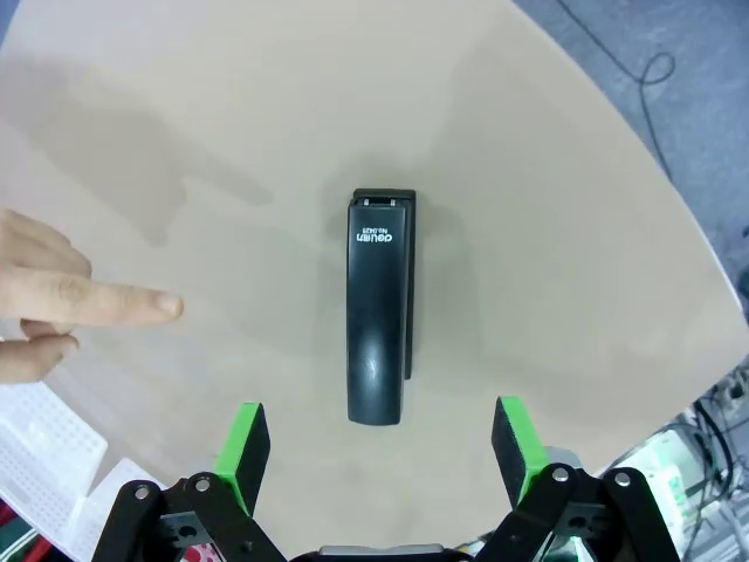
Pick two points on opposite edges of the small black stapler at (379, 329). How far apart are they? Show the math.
Physical size ≈ 12.1 cm
Endpoints: (377, 425), (382, 189)
Apparent size = √((382 − 377)² + (425 − 189)²) = 236 px
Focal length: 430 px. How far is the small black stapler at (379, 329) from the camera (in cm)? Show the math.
Distance from the camera = focal length × physical size ÷ apparent size = 430 × 12.1 ÷ 236 = 22.0 cm
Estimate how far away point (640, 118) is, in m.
0.910
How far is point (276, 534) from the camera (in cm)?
39.0
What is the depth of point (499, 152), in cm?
20.3
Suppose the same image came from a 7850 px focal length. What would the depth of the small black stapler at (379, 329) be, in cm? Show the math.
Distance from the camera = focal length × physical size ÷ apparent size = 7850 × 12.1 ÷ 236 = 402.5 cm
